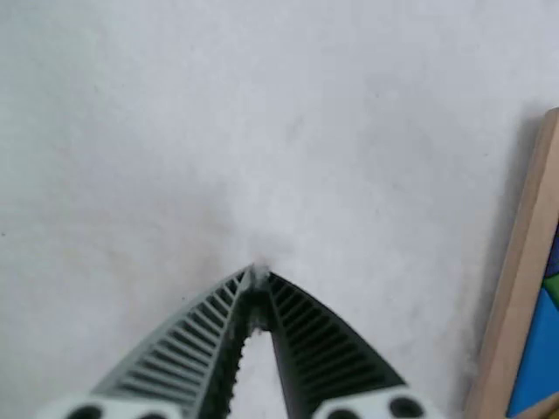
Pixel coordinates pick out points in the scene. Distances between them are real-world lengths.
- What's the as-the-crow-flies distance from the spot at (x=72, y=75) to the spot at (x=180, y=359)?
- It's about 115 millimetres.
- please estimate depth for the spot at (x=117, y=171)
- 147 millimetres.
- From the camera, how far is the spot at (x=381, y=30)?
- The camera is 141 millimetres from the spot at (x=381, y=30).
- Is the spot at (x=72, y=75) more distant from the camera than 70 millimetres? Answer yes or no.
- Yes
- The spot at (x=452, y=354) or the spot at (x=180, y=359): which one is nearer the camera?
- It's the spot at (x=180, y=359).
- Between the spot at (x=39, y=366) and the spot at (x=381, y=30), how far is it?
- They're about 179 millimetres apart.
